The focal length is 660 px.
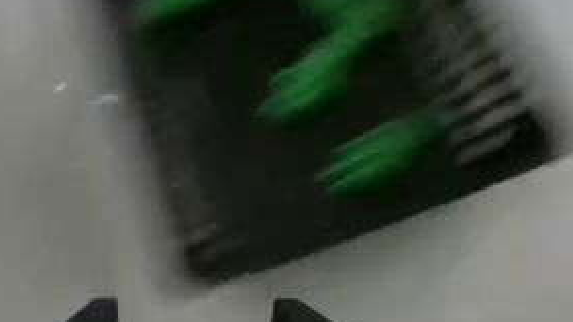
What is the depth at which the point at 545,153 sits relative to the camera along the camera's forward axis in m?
0.18

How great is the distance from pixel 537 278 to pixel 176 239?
0.12 m

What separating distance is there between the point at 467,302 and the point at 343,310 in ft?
0.13

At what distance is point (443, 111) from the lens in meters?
0.24

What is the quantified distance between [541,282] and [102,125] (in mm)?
169

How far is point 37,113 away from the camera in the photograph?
0.28m

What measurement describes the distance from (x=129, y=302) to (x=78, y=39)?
0.397 ft

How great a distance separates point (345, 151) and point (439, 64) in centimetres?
4.1

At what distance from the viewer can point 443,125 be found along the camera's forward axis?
0.790 feet

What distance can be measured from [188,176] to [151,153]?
0.067ft

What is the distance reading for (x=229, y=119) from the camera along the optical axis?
0.26 m

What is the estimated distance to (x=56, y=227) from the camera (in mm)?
256

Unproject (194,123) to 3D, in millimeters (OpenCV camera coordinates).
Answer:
(-36, -15, 259)

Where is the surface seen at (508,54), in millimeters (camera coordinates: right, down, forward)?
(58, -28, 199)

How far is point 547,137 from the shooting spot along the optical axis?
18.8 centimetres

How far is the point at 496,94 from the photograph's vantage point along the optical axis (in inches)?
8.24

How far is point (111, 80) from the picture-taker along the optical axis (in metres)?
0.28

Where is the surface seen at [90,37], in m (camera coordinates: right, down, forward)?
(-0.086, -0.054, 0.286)
